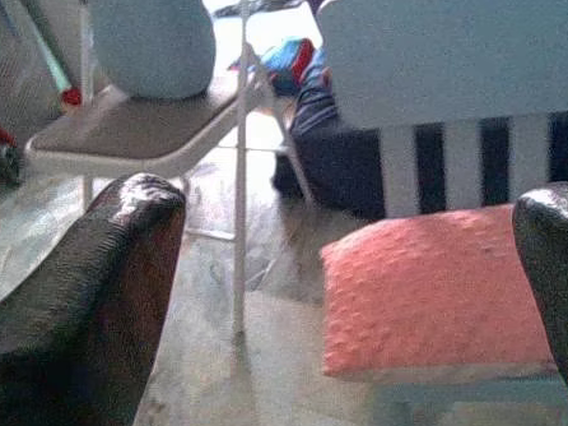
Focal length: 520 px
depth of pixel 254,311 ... 1.096 m
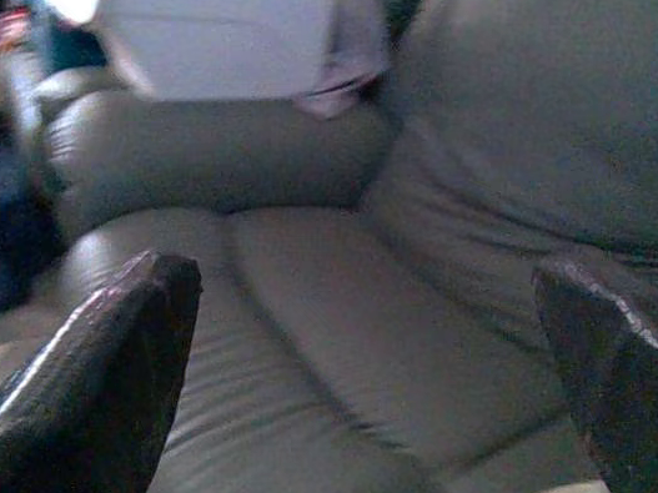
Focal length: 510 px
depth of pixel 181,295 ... 0.092 m
